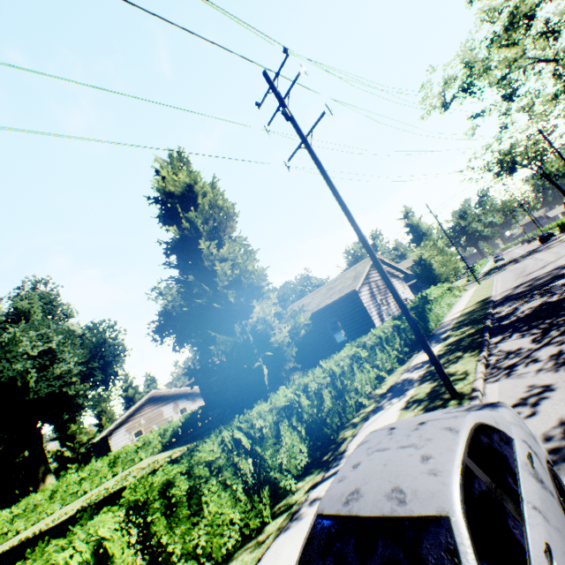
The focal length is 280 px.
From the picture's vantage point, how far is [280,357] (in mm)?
15992

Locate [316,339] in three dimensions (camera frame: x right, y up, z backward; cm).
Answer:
(237, -398, -1973)

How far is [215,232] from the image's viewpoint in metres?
19.3

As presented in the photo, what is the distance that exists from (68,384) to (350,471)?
36494 mm

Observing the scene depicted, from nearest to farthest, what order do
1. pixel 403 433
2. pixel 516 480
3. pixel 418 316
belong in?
pixel 516 480
pixel 403 433
pixel 418 316

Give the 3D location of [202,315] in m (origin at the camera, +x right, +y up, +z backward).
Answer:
(-4.82, -2.00, -17.03)

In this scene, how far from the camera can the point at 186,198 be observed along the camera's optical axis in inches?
794

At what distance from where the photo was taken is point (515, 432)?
3207 mm

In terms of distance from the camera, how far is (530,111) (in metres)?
25.6

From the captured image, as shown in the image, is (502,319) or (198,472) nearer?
(198,472)

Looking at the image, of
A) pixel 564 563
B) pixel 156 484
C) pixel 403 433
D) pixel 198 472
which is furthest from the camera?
pixel 198 472

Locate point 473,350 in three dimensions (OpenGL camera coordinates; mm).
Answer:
(6956, -2490, -10281)

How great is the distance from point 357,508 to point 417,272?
28.8 m

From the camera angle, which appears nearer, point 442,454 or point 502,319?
point 442,454

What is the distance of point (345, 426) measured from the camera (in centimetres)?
936

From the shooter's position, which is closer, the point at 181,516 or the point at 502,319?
the point at 181,516

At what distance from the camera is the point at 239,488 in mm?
5789

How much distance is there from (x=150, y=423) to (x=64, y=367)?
34.6 ft

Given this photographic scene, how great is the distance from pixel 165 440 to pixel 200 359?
23.8m

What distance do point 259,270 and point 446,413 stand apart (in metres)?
15.3

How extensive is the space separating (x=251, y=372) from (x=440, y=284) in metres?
20.5

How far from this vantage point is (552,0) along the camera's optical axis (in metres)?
19.0

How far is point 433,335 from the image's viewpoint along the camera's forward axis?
1662 centimetres
